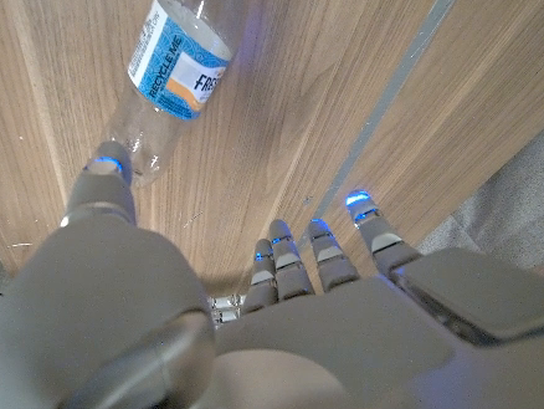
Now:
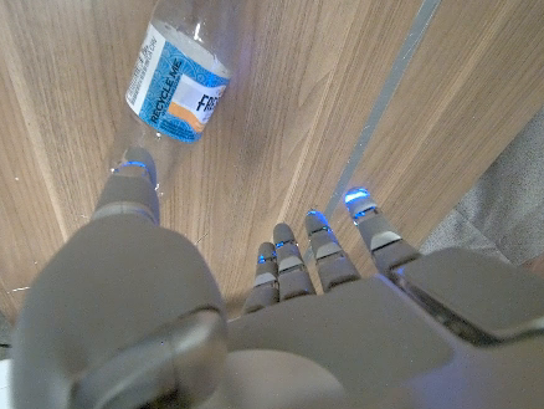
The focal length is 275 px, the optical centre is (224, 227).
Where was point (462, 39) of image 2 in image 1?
[474, 43]
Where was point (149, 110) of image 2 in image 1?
[148, 84]
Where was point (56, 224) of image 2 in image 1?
[57, 186]
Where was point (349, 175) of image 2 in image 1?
[347, 170]
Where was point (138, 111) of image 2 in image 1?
[138, 84]
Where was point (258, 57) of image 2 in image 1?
[264, 41]
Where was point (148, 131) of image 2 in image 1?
[147, 105]
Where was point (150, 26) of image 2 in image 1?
[155, 0]
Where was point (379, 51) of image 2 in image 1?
[387, 47]
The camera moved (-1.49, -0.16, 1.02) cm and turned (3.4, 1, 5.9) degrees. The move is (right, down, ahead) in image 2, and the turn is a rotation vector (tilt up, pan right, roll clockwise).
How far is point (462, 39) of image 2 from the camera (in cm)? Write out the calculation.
In image 1: (474, 43)
Lens distortion: small, but non-square pixels can throw off triangulation
Estimated depth ~ 28.5 cm
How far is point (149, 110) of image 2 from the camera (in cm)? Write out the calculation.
In image 1: (148, 84)
Lens distortion: small, but non-square pixels can throw off triangulation
Estimated depth ~ 19.6 cm
